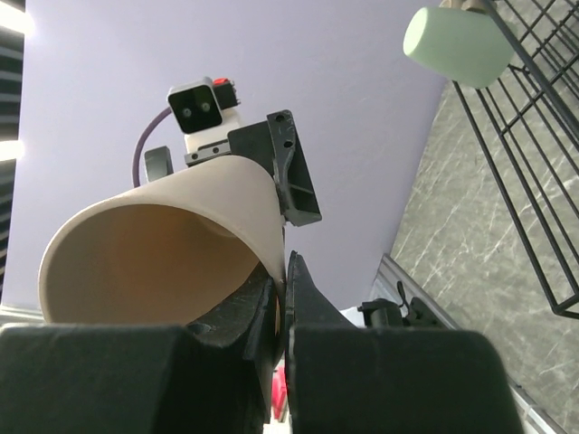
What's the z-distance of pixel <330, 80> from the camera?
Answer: Somewhere near 30 inches.
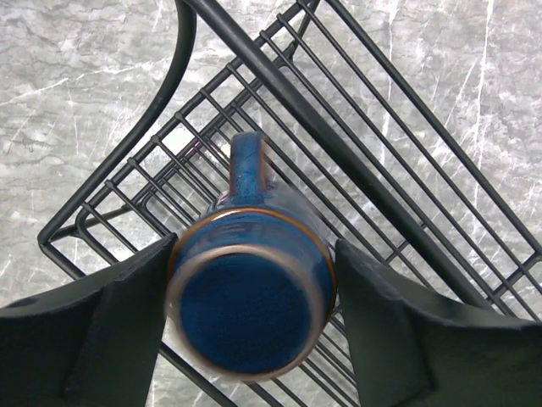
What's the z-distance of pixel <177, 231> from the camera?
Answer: Somewhere near 13 inches.
